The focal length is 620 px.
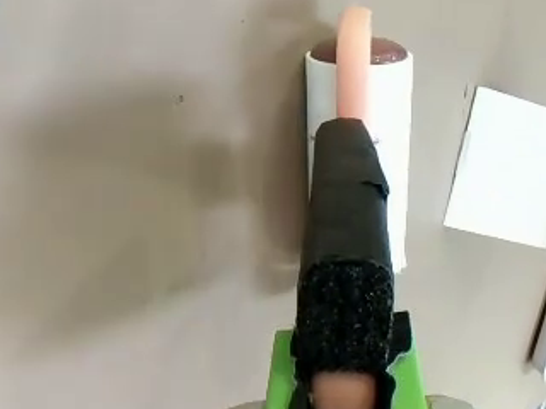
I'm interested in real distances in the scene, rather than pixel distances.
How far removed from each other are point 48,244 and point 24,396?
0.183ft

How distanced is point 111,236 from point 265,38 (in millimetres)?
99

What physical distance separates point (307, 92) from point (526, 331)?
0.600 m

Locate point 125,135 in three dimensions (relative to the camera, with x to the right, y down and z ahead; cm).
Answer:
(-5.0, -2.3, 20.5)

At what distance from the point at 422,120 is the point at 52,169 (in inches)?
9.59

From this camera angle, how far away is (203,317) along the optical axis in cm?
25.9

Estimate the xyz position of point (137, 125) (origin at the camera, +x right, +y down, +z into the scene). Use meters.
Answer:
(-0.047, -0.027, 0.208)

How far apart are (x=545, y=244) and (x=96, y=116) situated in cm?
35.4

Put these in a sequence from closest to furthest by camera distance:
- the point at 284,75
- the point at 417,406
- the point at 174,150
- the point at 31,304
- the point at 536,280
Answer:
the point at 417,406 → the point at 31,304 → the point at 174,150 → the point at 284,75 → the point at 536,280

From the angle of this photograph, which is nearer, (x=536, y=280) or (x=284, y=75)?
(x=284, y=75)

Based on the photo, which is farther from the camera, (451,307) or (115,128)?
(451,307)

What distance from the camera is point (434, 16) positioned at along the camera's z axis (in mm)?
346

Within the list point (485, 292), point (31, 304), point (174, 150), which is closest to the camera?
point (31, 304)

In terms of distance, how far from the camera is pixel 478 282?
0.525 metres

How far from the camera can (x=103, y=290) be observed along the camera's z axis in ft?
0.704

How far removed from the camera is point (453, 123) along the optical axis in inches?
15.70

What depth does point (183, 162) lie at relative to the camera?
22.8cm

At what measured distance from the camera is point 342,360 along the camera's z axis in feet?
0.383

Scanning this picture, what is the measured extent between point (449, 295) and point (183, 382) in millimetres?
285

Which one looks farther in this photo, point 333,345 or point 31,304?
point 31,304

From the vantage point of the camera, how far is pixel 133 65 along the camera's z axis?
199 mm

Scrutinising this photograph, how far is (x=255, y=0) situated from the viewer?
0.763 ft

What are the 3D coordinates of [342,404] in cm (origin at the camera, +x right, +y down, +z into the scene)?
(1.3, 4.0, 11.7)
